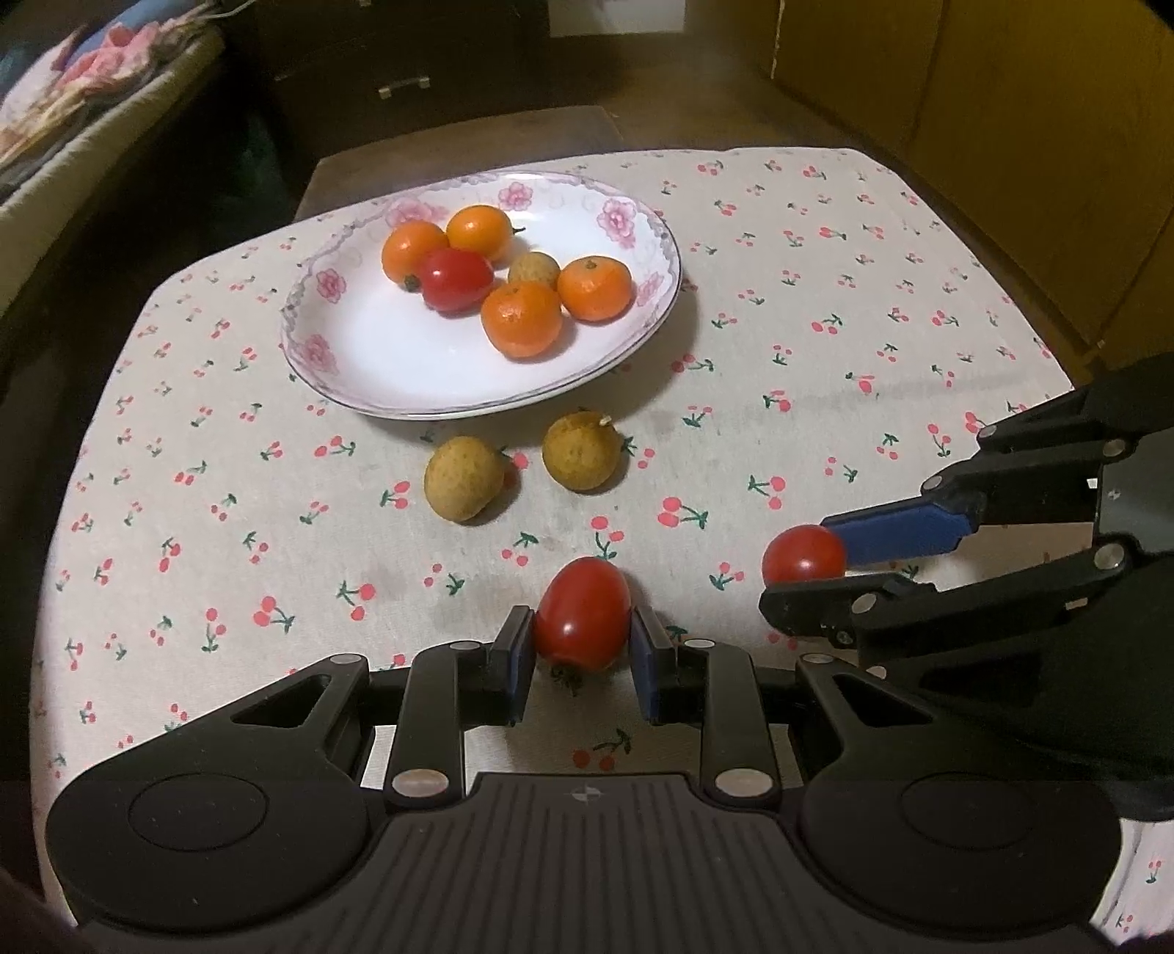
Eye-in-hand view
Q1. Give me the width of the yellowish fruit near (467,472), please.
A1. 1.2 in

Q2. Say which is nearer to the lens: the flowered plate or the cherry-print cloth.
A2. the cherry-print cloth

